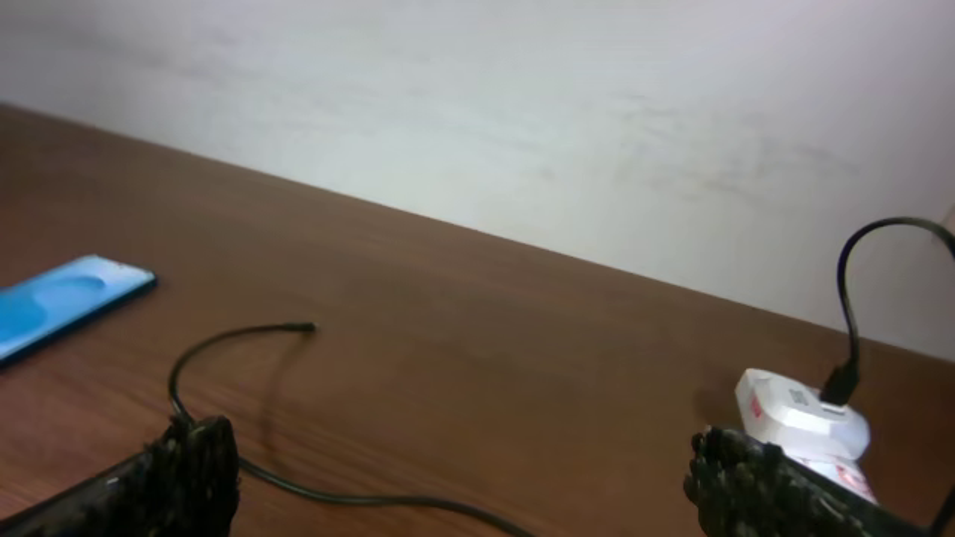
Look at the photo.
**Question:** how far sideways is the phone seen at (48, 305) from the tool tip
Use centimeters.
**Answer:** Left by 32.4 cm

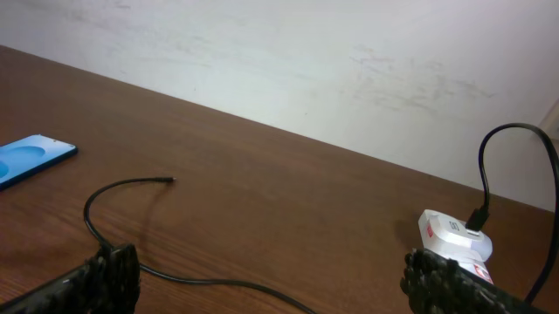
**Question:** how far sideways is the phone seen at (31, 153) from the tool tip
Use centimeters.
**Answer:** Left by 33.0 cm

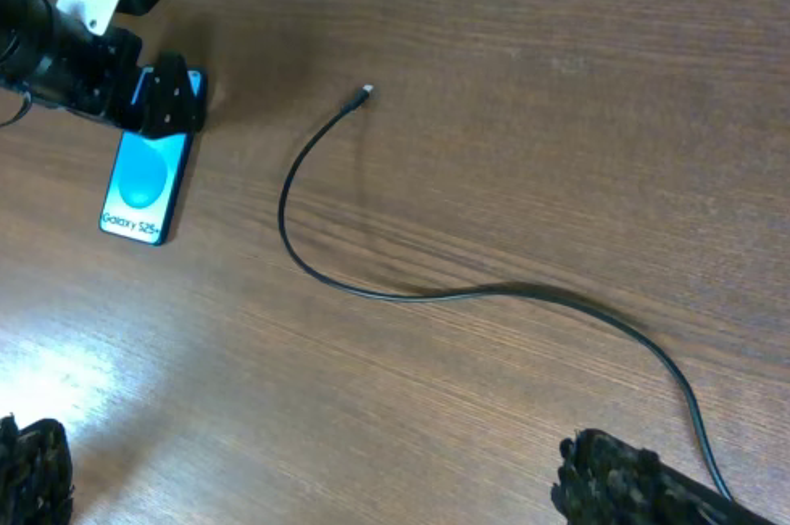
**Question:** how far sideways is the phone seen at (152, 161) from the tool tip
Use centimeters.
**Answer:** Left by 15.5 cm

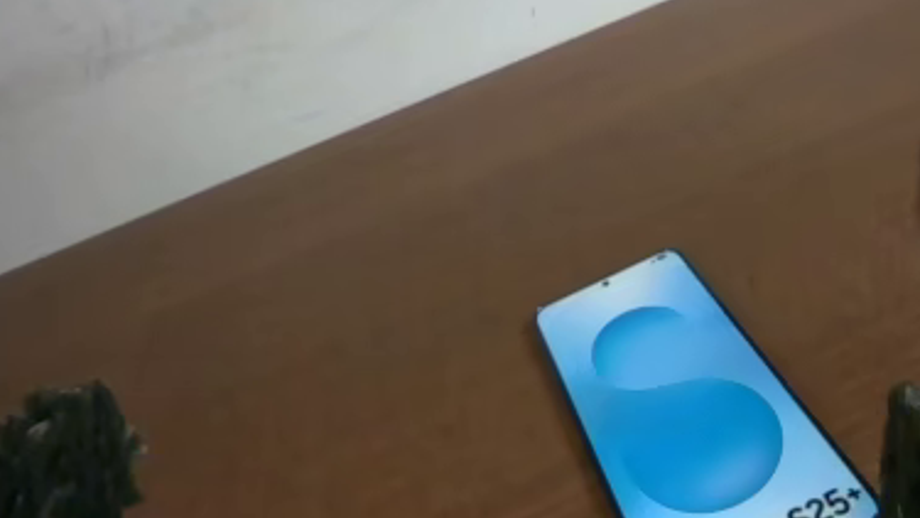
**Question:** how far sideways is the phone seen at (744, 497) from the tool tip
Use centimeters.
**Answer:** Right by 7.3 cm

